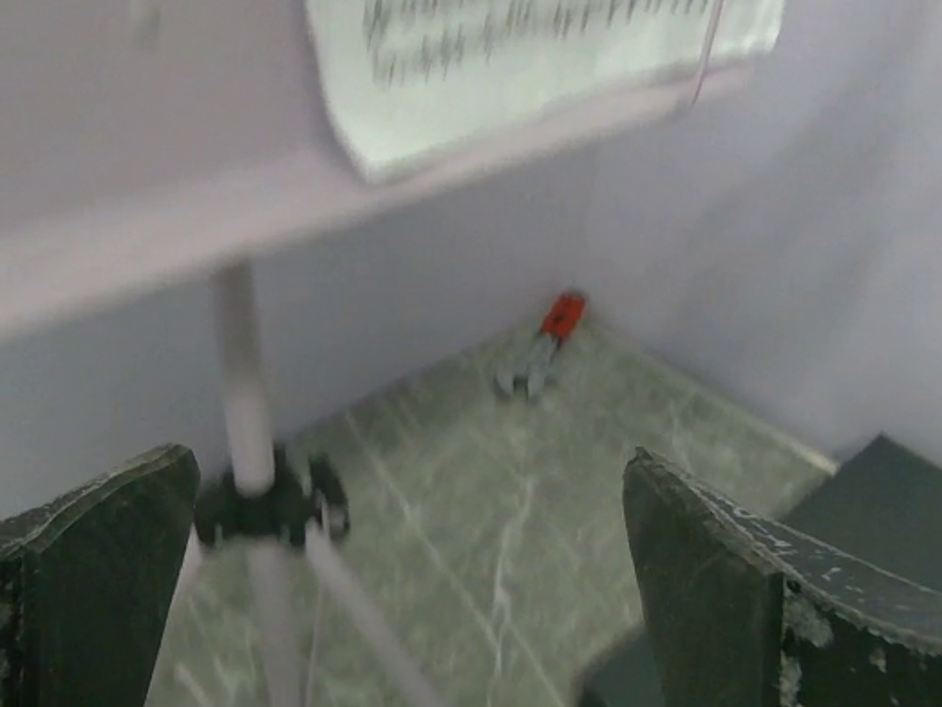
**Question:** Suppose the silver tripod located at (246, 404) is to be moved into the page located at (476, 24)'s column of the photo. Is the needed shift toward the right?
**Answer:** yes

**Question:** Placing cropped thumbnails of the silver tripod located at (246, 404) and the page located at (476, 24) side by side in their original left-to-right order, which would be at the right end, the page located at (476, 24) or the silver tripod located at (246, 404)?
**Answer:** the page

